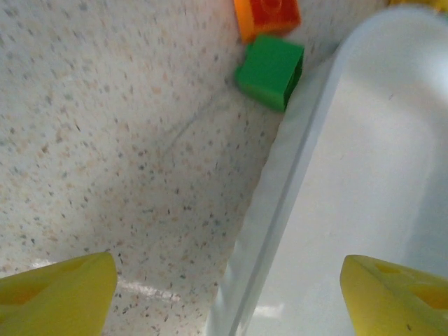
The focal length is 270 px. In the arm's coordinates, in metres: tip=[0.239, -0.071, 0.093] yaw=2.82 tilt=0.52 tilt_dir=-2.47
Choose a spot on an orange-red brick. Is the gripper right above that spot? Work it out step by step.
Orange-red brick: at (270, 14)
Going straight down, the gripper lands at: (190, 216)
Offset right in the picture ≈ 0.049 m
Offset up in the picture ≈ 0.126 m
Picture right, in the arm's axes = (cos(yaw), sin(yaw)) = (cos(2.82), sin(2.82)) = (-0.949, 0.316)
Picture up, in the arm's axes = (-sin(yaw), cos(yaw)) = (-0.316, -0.949)
Move = offset right × picture right + offset up × picture up = 0.049 × (-0.949, 0.316) + 0.126 × (-0.316, -0.949) = (-0.086, -0.104) m
Target = tip + move = (0.239, -0.071) + (-0.086, -0.104) = (0.153, -0.175) m
Length of the move = √((-0.086)² + (-0.104)²) = 0.135 m
Lined up (within 0.02 m)? 0.135 ≥ 0.02, so no
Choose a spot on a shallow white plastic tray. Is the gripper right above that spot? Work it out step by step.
Shallow white plastic tray: at (364, 174)
Going straight down, the gripper lands at: (190, 216)
Offset right in the picture ≈ 0.132 m
Offset up in the picture ≈ 0.024 m
Picture right, in the arm's axes = (cos(yaw), sin(yaw)) = (cos(2.82), sin(2.82)) = (-0.949, 0.316)
Picture up, in the arm's axes = (-sin(yaw), cos(yaw)) = (-0.316, -0.949)
Move = offset right × picture right + offset up × picture up = 0.132 × (-0.949, 0.316) + 0.024 × (-0.316, -0.949) = (-0.133, 0.019) m
Target = tip + move = (0.239, -0.071) + (-0.133, 0.019) = (0.106, -0.052) m
Length of the move = √((-0.133)² + 0.019²) = 0.134 m
Lined up (within 0.02 m)? 0.134 ≥ 0.02, so no
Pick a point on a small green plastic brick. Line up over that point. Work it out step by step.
Small green plastic brick: at (270, 71)
Going straight down, the gripper lands at: (190, 216)
Offset right in the picture ≈ 0.046 m
Offset up in the picture ≈ 0.088 m
Picture right, in the arm's axes = (cos(yaw), sin(yaw)) = (cos(2.82), sin(2.82)) = (-0.949, 0.316)
Picture up, in the arm's axes = (-sin(yaw), cos(yaw)) = (-0.316, -0.949)
Move = offset right × picture right + offset up × picture up = 0.046 × (-0.949, 0.316) + 0.088 × (-0.316, -0.949) = (-0.071, -0.069) m
Target = tip + move = (0.239, -0.071) + (-0.071, -0.069) = (0.168, -0.140) m
Length of the move = √((-0.071)² + (-0.069)²) = 0.099 m
Lined up before moving (within 0.02 m)? 0.099 ≥ 0.02, so no
